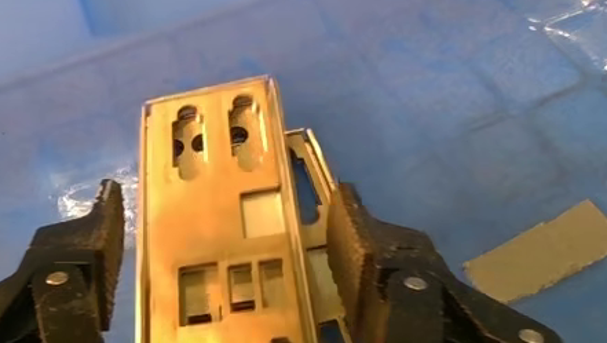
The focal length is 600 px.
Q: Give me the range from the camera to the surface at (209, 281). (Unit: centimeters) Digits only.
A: 16.3
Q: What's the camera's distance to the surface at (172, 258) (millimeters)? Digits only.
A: 165
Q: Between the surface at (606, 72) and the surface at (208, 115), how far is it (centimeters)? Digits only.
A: 14.4
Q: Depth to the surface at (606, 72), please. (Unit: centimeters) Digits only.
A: 23.6
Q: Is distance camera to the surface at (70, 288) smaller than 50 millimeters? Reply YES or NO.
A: NO
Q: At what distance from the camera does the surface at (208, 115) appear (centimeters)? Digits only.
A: 19.6
